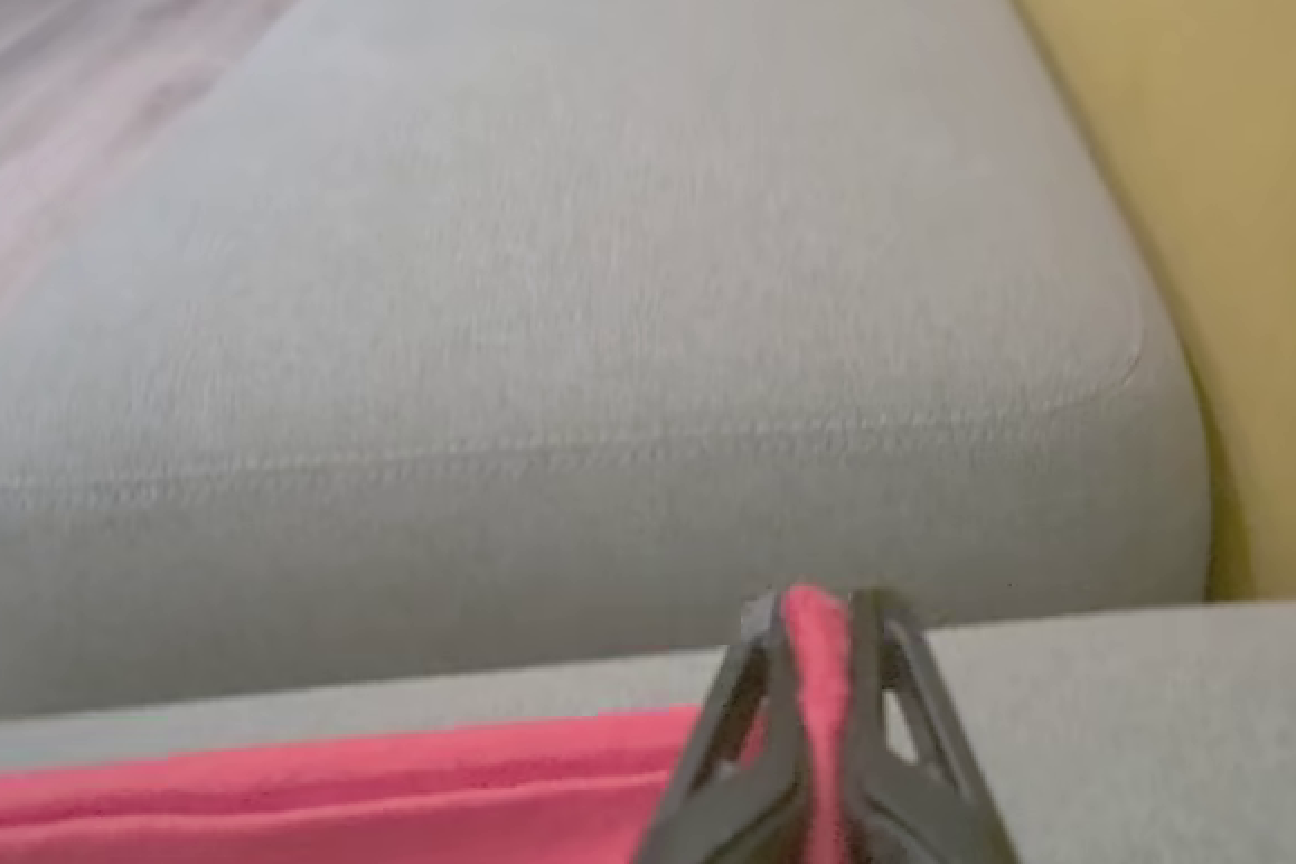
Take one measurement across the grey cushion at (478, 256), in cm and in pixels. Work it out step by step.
Real size ≈ 50.4 cm
Opposite edges: (21, 301), (1108, 195)
Size in pixels = √((1108 − 21)² + (301 − 195)²) = 1092 px
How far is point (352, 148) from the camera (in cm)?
55.2
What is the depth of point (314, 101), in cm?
60.8
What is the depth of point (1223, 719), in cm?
27.1
